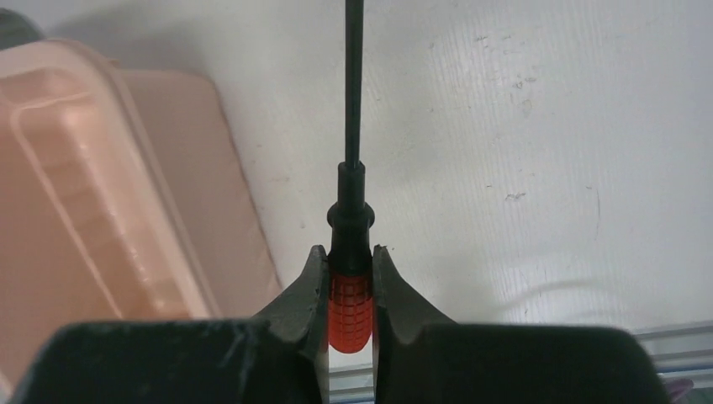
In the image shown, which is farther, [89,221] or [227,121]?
[89,221]

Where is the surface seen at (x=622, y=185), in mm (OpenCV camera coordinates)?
(221, -16, 299)

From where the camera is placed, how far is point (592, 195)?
305 millimetres

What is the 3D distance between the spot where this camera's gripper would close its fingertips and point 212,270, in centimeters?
14.3

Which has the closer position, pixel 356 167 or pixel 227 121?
pixel 356 167

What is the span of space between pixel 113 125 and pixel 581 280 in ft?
1.27

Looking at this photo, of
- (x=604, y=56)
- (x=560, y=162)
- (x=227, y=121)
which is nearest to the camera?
(x=604, y=56)

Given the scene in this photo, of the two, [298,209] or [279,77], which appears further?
[298,209]

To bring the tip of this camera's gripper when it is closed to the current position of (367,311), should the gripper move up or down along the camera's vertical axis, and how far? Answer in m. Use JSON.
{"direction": "down", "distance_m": 0.021}

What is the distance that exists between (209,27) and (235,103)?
0.06 metres

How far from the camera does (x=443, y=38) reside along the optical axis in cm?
27.3

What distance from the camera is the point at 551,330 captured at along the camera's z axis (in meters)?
0.03

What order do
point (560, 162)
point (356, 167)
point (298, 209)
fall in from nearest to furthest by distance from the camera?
point (356, 167) → point (560, 162) → point (298, 209)

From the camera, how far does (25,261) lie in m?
0.32

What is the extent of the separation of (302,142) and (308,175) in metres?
0.03

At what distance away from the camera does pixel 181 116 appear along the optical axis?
247mm

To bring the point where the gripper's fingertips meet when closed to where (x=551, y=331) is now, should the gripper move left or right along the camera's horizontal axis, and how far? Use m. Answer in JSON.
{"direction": "right", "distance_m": 0.019}

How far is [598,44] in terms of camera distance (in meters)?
0.26

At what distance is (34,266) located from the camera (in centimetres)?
32.1

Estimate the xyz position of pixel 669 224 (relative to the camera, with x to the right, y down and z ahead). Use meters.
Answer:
(0.267, 0.016, 0.307)

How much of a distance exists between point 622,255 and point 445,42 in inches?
9.67

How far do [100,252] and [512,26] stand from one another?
0.44m

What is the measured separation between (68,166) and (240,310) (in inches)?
9.26

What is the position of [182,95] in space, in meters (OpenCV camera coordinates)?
(-0.123, -0.077, 0.254)

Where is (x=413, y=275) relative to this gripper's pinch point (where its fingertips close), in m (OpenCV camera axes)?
(0.057, 0.051, 0.209)

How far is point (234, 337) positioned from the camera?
35 millimetres

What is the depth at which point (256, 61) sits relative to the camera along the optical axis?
0.972ft
